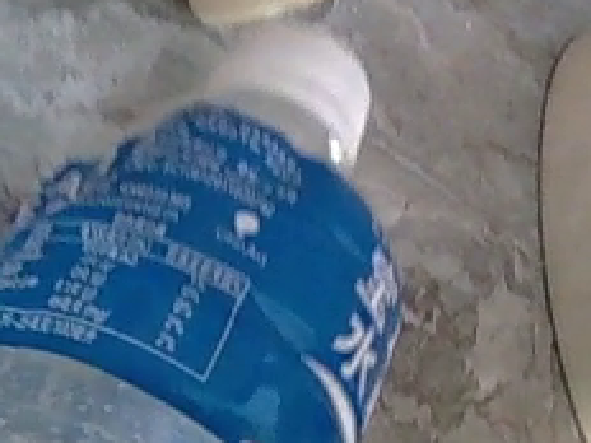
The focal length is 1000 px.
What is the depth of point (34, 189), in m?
0.176
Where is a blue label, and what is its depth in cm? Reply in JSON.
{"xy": [210, 266], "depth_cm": 12.1}
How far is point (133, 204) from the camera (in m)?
0.125
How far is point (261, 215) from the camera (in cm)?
13.1
